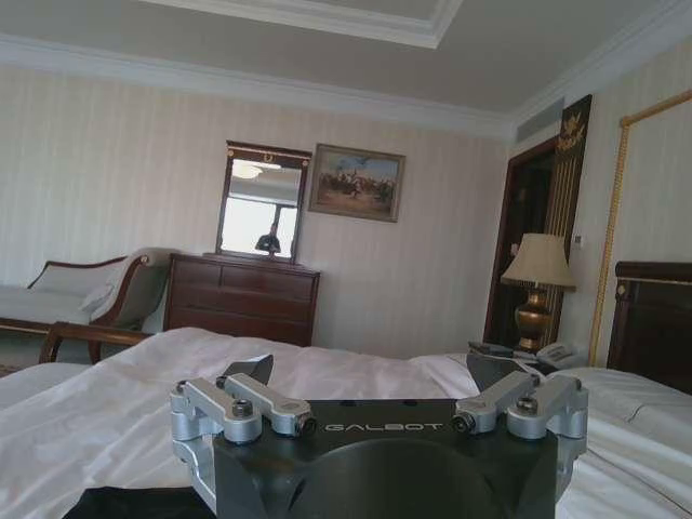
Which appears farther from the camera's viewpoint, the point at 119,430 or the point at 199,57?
the point at 199,57

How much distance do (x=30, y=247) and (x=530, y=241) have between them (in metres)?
3.91

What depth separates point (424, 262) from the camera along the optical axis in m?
3.81

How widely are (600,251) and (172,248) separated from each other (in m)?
3.19

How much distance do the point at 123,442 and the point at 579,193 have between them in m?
2.74

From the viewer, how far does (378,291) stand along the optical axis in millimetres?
3794

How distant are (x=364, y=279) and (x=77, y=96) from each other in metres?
2.90

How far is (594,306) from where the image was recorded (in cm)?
235.1

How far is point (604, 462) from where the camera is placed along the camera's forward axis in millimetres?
829

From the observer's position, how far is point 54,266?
351.8cm

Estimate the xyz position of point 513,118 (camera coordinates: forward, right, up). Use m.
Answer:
(3.742, 1.465, 1.289)

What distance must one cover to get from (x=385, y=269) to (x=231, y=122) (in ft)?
6.05

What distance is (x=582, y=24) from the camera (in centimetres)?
235.4

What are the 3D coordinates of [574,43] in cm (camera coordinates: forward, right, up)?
(255.6, 137.7, 133.4)

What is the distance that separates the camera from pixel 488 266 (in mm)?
3846

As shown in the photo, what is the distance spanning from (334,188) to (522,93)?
5.513 ft

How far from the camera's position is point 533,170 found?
3.51 meters

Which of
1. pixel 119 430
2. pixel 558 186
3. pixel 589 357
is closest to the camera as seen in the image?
pixel 119 430

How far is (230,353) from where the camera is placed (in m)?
1.51

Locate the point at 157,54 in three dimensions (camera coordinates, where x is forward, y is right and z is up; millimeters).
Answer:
(3478, -1549, 1722)

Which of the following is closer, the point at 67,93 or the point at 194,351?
the point at 194,351

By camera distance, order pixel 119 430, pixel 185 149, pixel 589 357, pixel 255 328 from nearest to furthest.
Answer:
pixel 119 430 < pixel 589 357 < pixel 255 328 < pixel 185 149
